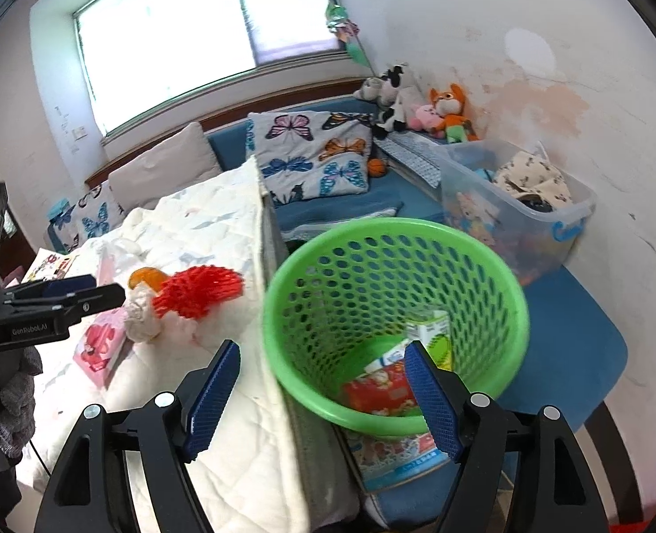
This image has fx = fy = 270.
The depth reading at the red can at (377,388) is 30cm.
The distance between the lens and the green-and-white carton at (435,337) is 34cm.
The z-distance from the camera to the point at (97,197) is 105cm.
